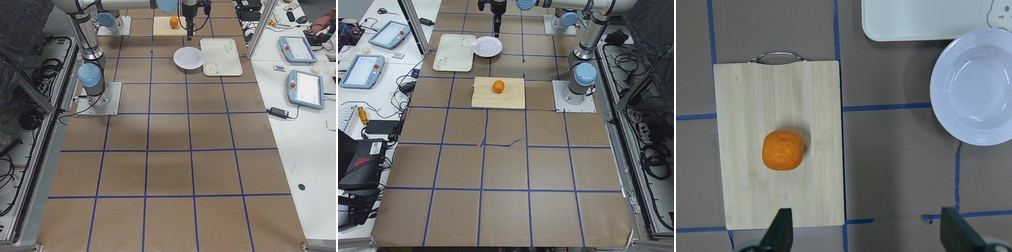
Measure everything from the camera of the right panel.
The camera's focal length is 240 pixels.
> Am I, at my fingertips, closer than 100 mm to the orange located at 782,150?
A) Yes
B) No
B)
